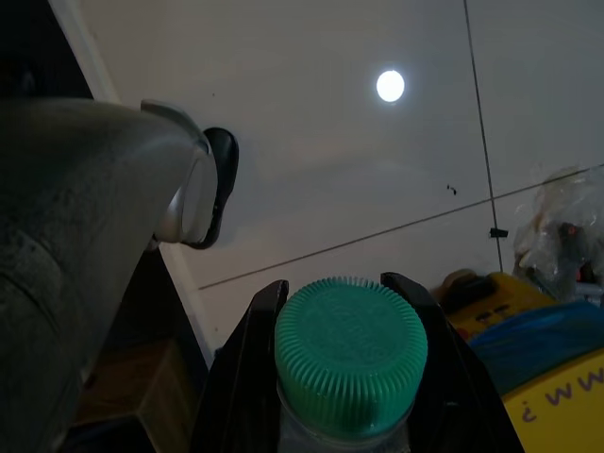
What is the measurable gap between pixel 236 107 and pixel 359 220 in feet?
0.932

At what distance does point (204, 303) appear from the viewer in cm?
69.5

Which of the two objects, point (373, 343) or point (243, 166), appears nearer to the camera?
point (373, 343)

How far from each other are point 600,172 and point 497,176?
0.625 ft

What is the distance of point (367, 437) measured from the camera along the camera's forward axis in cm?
6.4

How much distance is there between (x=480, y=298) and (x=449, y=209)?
0.572ft

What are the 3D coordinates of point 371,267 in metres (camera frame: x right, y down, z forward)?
(0.127, 0.086, 0.701)

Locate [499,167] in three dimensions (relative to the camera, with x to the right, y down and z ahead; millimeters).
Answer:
(352, -95, 676)

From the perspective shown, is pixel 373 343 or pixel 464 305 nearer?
pixel 373 343

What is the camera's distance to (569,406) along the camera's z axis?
47.7 centimetres

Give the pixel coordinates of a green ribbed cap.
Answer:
(351,355)

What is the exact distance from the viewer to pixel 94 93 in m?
0.592

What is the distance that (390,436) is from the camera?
0.070m

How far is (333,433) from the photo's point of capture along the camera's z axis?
6.5 cm

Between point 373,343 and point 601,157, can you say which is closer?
point 373,343

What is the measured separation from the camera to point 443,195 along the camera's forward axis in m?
0.682

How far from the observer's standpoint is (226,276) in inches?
26.94

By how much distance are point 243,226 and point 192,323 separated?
0.210m
